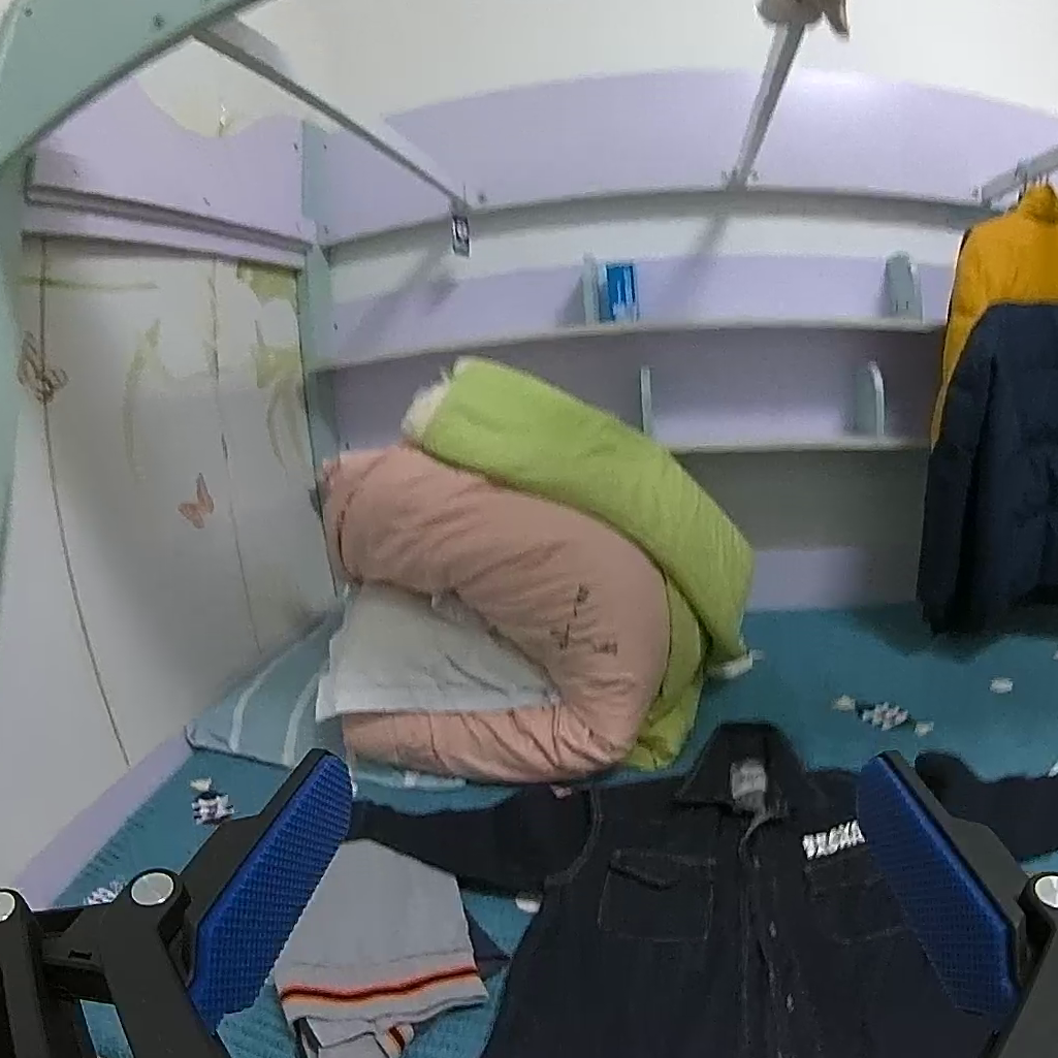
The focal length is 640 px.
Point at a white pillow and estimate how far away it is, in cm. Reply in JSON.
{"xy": [399, 651], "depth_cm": 85.1}
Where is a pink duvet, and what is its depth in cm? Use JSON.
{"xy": [566, 590], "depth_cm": 80.2}
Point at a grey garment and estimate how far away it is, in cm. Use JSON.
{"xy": [377, 954], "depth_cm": 49.7}
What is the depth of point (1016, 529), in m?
0.94
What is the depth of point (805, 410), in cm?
122.3
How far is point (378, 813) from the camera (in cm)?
74.0
